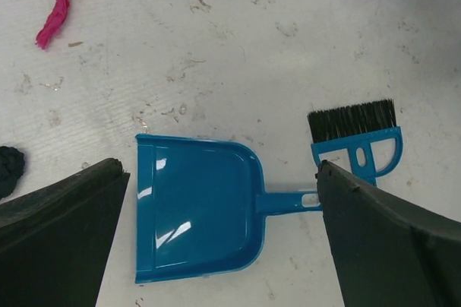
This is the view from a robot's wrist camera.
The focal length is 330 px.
Operator: how far do the fingers have to go forward to get to the brush
Robot: around 14.6 cm
Operator: Operator question: is the brush to the gripper's left in this view?
Robot: nope
Operator: is the gripper right of the dustpan handle at (276, 204)
Robot: nope
Operator: Along the gripper's pointing direction, would the dustpan handle at (276, 204) lie beyond a 14 cm advance?
Robot: nope
Operator: The blue dustpan at (204, 206) is to the right of the end effector, true?
Robot: nope
